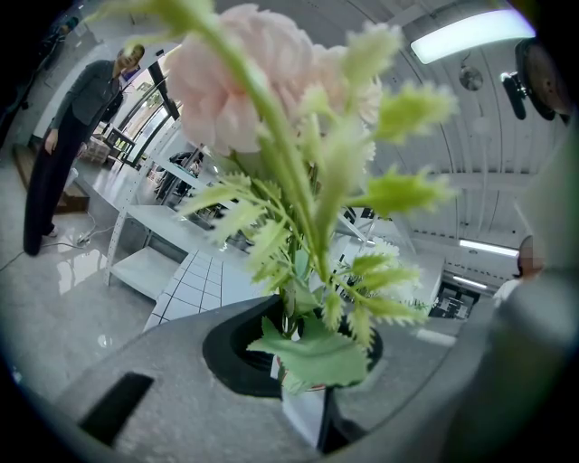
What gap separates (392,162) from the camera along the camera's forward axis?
6.093 ft

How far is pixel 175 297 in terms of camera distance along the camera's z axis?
234 millimetres

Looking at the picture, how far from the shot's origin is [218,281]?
1.345 ft

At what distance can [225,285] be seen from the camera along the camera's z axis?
0.417 m

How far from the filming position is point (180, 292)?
0.258 m

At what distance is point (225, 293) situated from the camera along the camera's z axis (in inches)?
14.73

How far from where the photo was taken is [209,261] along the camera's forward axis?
504mm

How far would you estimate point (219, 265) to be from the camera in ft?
1.735
